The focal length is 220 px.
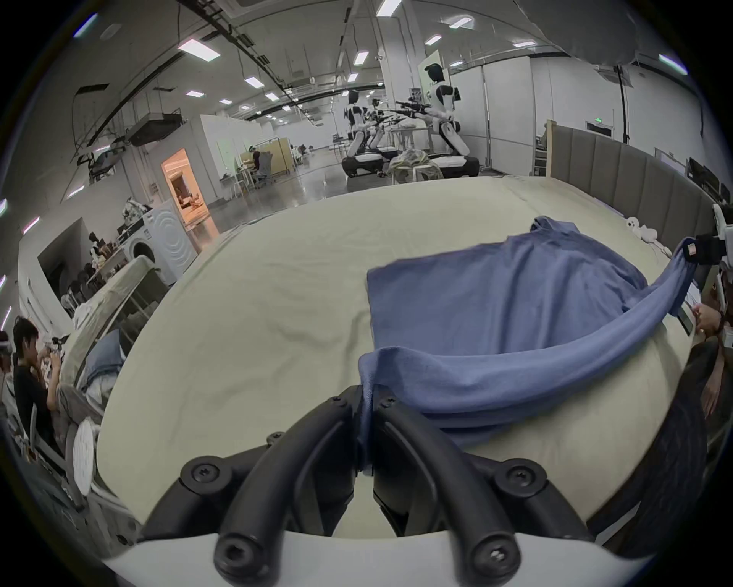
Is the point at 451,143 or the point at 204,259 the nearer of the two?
the point at 204,259

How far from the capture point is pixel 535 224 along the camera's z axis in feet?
1.43

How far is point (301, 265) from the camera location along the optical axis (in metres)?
0.50

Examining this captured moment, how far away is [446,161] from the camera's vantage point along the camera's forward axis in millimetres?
2078

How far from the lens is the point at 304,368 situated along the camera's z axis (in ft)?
0.93

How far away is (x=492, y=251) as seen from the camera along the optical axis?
0.40 metres

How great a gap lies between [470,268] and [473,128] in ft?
12.91

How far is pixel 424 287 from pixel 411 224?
0.895ft

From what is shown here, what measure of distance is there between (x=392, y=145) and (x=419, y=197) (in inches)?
192.63

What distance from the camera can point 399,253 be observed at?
459 millimetres

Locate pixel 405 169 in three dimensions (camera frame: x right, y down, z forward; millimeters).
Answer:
(271, -875, 1346)

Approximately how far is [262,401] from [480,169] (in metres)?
3.89

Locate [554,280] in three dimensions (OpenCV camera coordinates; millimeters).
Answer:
(332, -26, 289)

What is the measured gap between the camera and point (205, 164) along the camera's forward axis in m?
4.59

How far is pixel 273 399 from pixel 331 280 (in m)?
0.25

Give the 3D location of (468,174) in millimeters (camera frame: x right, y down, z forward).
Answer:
(1192, -1421, 2125)

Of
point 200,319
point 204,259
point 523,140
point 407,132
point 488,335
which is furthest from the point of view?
point 407,132

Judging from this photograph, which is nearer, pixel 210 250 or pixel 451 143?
pixel 210 250

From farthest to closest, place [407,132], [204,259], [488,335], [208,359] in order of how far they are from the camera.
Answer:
[407,132], [204,259], [208,359], [488,335]

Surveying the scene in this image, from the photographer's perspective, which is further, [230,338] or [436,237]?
[436,237]

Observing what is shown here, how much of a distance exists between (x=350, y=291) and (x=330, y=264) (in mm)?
118

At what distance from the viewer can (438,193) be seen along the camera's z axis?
2.462 feet

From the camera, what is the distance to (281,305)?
0.40 m
